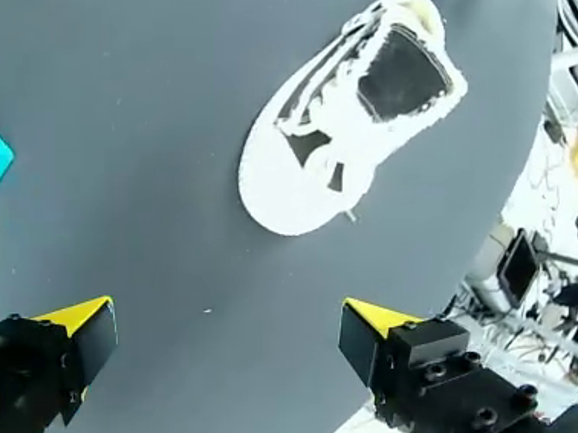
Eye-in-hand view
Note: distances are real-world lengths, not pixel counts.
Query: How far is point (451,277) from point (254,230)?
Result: 238 mm
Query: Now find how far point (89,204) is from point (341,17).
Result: 298 mm
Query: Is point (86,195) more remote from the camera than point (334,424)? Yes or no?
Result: no
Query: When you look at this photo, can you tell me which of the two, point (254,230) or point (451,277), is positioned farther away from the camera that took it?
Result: point (451,277)
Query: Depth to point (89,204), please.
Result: 240 mm
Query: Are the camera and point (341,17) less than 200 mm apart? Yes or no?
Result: no
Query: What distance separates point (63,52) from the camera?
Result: 216 mm
